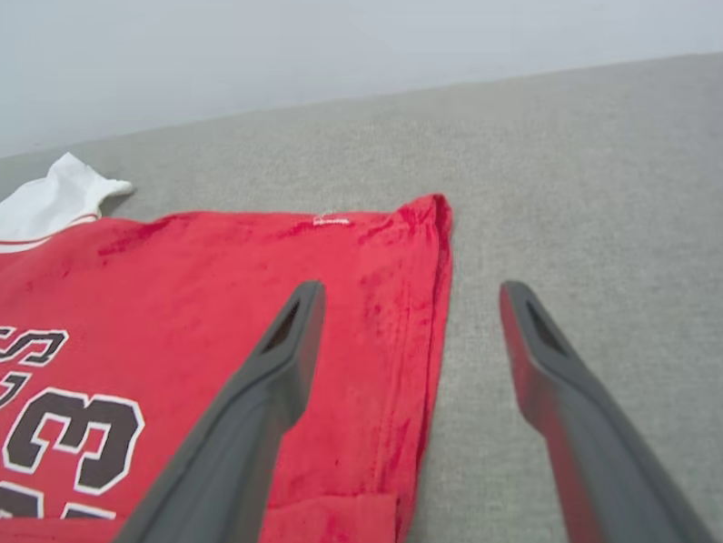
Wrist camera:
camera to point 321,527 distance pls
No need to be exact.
about 7 inches

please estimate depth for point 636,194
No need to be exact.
about 10 inches

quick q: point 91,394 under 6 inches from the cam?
no

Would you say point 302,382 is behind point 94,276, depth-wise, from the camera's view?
no

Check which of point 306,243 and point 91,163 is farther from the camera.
point 91,163

